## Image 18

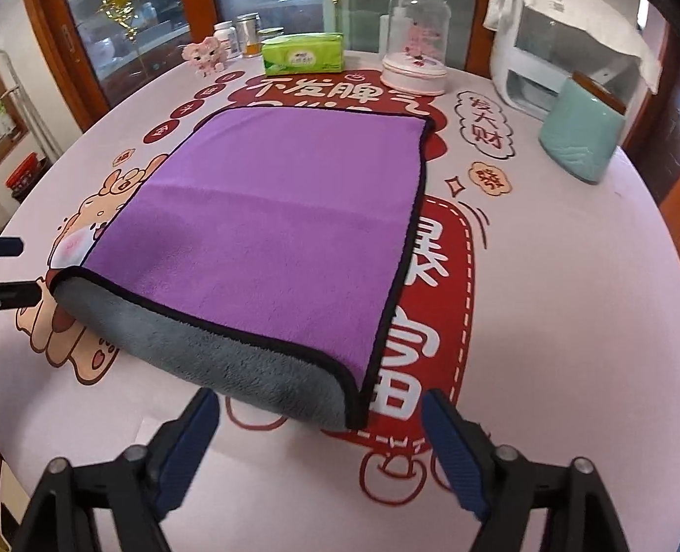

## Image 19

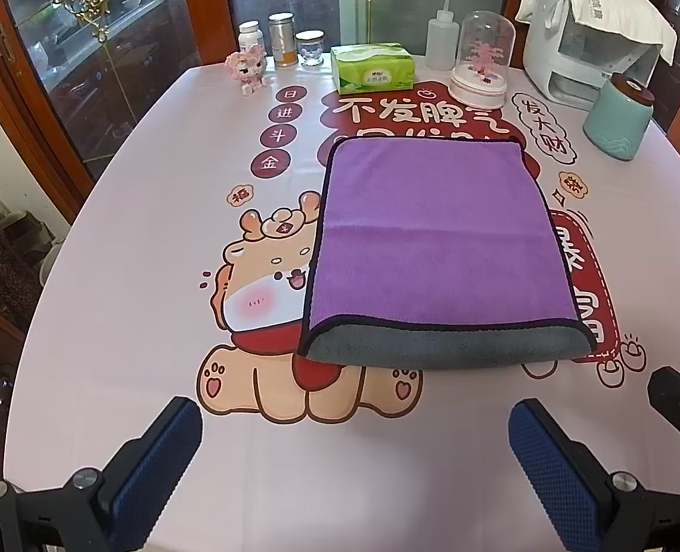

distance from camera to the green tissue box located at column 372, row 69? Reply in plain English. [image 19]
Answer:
Its depth is about 54.8 cm.
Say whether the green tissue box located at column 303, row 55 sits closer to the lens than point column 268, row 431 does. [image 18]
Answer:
no
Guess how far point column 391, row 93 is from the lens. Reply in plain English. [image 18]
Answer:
Close to 39.0 cm.
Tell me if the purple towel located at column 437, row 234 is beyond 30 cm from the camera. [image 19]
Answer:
yes
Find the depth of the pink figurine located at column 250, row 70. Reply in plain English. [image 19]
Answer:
Close to 58.2 cm.
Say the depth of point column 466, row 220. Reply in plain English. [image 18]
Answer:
About 24.7 cm.
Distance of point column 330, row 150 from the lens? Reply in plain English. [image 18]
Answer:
28.9 cm.
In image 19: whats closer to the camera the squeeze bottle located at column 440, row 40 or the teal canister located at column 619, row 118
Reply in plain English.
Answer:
The nearer one is the teal canister.
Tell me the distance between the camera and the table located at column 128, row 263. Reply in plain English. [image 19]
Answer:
Maybe 40.6 cm.
